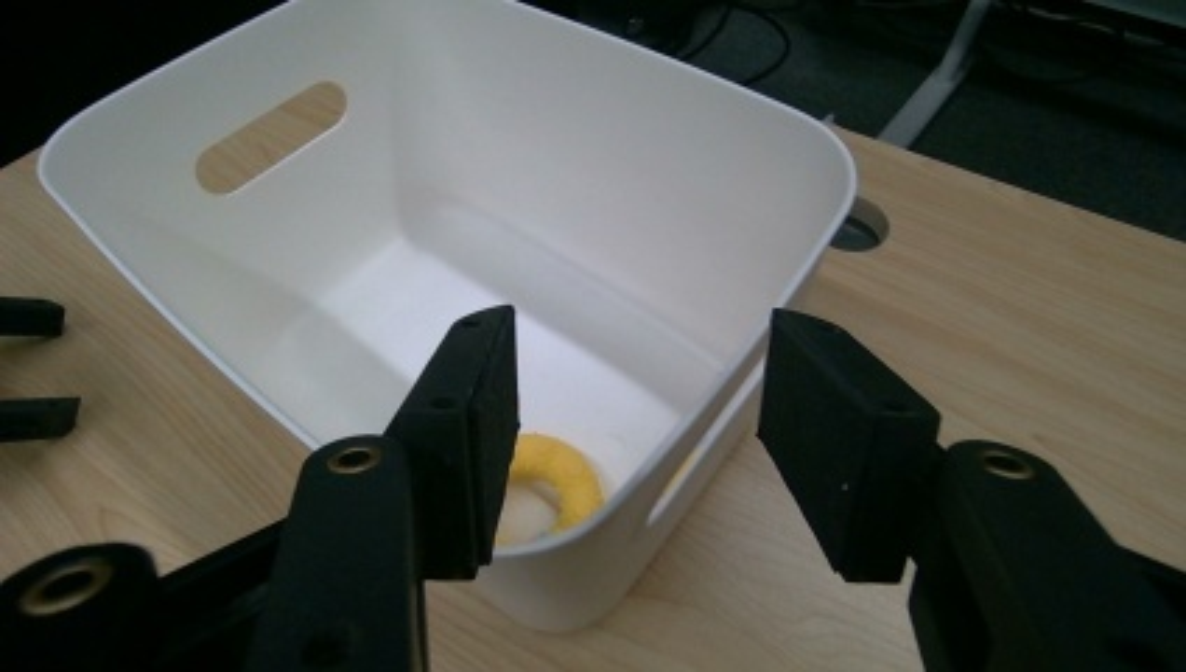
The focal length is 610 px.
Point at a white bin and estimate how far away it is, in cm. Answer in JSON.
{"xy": [546, 175], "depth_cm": 32.8}
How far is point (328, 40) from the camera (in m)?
0.291
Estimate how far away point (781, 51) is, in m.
1.570
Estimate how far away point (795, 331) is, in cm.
9.3
